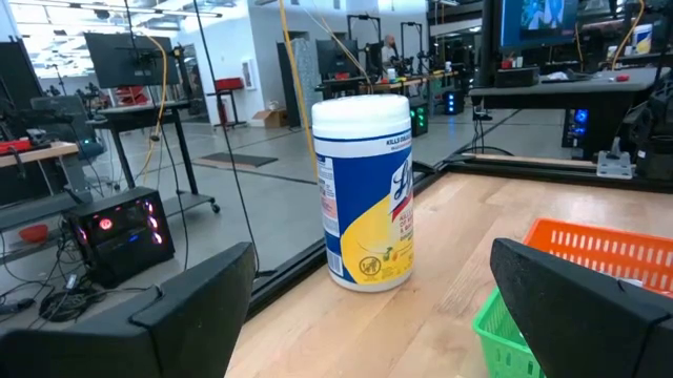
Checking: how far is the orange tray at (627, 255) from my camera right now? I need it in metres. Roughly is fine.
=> Measured from the camera, the orange tray at (627, 255) is 0.36 m away.
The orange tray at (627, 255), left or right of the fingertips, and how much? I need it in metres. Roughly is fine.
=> Measured sideways from the fingers, the position of the orange tray at (627, 255) is 0.29 m to the right.
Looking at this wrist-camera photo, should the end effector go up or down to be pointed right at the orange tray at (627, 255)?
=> In the wrist camera image, pointing straight at the orange tray at (627, 255) requires the gripper to move down.
